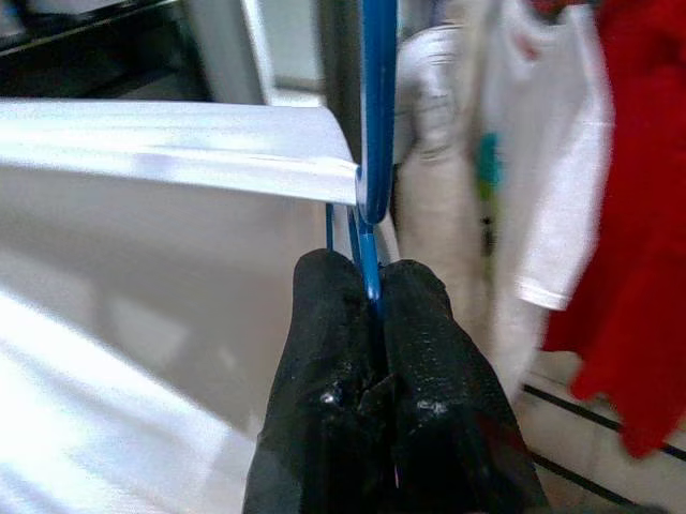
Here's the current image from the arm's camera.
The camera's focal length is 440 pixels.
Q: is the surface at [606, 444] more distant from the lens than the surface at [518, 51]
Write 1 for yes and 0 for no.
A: 1
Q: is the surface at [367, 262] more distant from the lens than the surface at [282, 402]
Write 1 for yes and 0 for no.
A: 1
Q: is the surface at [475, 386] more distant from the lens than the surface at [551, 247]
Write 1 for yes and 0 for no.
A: 0
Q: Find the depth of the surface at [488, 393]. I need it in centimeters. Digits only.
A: 6.1
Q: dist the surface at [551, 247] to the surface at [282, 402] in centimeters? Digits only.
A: 41.1
